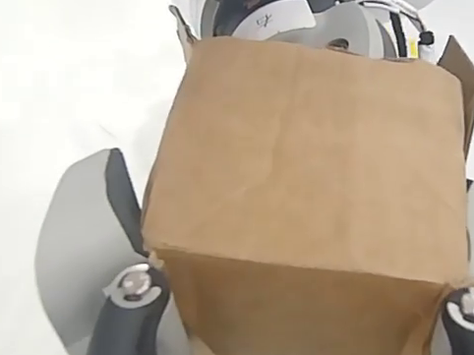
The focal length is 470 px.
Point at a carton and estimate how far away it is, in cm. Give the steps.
Position in the image: (307, 192)
Edge pixels: (145, 204), (467, 249)
Size in the image = sqrt((467 - 145)^2 + (249 - 204)^2) = 325 px
True size: about 7.0 cm
Depth = focal length * true size / size in the image = 470 * 7.0 / 325 = 10.1 cm
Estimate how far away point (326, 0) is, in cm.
19.3
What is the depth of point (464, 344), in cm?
8.6
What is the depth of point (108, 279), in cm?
8.8
